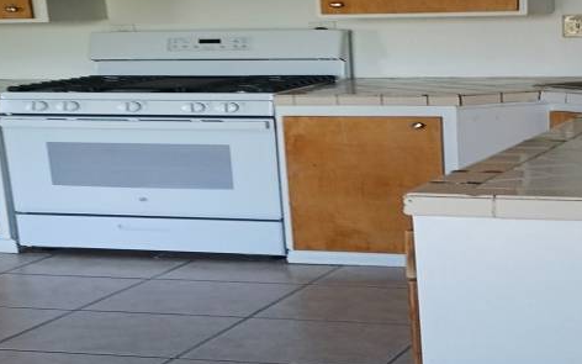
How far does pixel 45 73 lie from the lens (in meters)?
5.33

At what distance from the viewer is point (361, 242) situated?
4.33m

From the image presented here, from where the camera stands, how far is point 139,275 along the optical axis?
4.46m

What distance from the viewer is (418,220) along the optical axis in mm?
2022

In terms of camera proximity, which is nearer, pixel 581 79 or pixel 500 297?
pixel 500 297

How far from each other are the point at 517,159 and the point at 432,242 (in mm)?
411

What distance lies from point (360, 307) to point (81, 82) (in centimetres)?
185

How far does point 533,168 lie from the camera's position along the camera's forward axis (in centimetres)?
221

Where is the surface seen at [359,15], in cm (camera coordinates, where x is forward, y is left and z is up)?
(439, -28, 69)

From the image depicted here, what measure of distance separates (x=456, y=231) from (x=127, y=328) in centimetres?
202

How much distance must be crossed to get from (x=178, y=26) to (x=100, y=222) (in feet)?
3.38

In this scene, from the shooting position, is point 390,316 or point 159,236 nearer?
point 390,316

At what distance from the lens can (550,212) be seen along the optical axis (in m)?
1.90

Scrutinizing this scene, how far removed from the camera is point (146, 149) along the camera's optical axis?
4560mm

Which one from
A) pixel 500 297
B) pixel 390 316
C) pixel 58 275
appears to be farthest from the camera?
pixel 58 275

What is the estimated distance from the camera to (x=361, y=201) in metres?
4.28

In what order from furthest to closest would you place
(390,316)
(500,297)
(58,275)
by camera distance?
1. (58,275)
2. (390,316)
3. (500,297)

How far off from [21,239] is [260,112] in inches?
53.9

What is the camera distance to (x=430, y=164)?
4145 mm

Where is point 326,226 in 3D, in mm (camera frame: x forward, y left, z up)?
(4373, -144, -182)

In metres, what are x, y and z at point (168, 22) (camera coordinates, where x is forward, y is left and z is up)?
(5.07, 0.59, 0.76)

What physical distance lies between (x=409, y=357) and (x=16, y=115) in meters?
2.24
